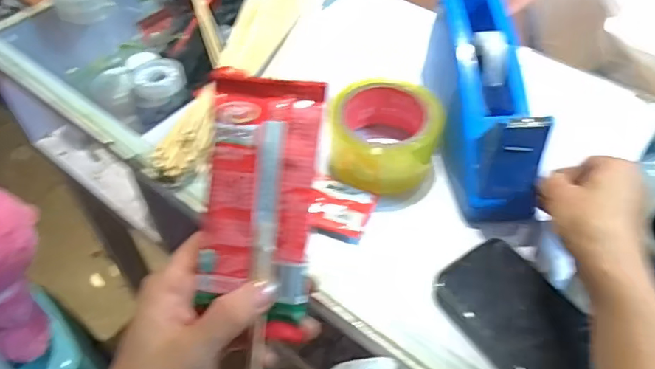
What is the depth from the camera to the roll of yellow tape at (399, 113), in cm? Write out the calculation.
Edge pixels: (387, 79), (388, 196)
True size parallel to the image plane ≈ 10.9 cm
Apparent size = √((388 - 387)² + (196 - 79)²) = 117 px
Focal length ≈ 530 px
Distance from the camera = focal length · true size / apparent size = 530 · 10.9 / 117 = 49.4 cm
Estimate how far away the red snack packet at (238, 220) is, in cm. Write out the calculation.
Edge pixels: (289, 80), (267, 338)
True size parallel to the image plane ≈ 13.8 cm
Apparent size = √((289 - 267)² + (338 - 80)²) = 259 px
Distance from the camera = focal length · true size / apparent size = 530 · 13.8 / 259 = 28.2 cm
